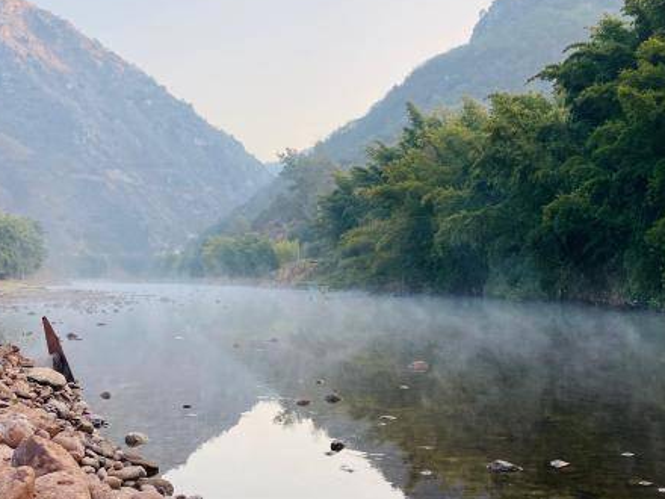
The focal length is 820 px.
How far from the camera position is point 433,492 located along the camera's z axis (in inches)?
329

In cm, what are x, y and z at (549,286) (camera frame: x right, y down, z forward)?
(1135, 194, 4237)

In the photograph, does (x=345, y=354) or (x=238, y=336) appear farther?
(x=238, y=336)

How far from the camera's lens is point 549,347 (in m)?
22.0

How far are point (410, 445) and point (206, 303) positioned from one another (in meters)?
50.1

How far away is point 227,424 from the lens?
1256cm

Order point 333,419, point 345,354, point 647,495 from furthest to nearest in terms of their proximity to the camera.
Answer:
point 345,354
point 333,419
point 647,495

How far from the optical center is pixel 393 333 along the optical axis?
2867 centimetres

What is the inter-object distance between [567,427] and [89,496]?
7351 mm

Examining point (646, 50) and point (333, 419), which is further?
point (646, 50)

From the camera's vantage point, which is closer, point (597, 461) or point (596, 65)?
point (597, 461)

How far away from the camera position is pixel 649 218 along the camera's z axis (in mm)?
32048

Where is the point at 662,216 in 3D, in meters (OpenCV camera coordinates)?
(12.41, -1.22, 30.12)

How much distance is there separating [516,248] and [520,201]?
12.9 feet

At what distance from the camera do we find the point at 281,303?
57.8 meters

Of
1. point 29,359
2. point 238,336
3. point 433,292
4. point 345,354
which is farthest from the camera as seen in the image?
point 433,292

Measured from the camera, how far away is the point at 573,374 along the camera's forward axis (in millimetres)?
16423

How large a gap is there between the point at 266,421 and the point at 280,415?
0.51m

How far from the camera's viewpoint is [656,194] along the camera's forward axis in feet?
99.2

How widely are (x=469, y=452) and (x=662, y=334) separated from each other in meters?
16.2

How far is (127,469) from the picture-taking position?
27.0 feet

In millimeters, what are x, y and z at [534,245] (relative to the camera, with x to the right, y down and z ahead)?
(10283, -192, 41285)

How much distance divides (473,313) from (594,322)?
29.4 feet
